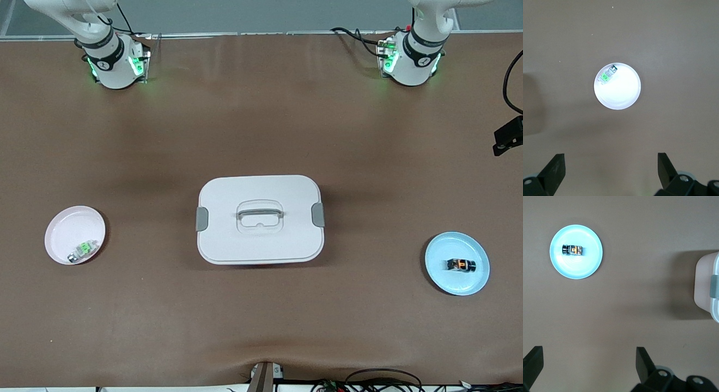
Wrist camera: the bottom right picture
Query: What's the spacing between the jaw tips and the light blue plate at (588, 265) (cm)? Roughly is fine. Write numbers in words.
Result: Forty-four centimetres
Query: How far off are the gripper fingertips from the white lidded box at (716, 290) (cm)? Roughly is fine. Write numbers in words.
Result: Forty-three centimetres
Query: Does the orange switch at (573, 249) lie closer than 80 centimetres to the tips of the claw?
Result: Yes
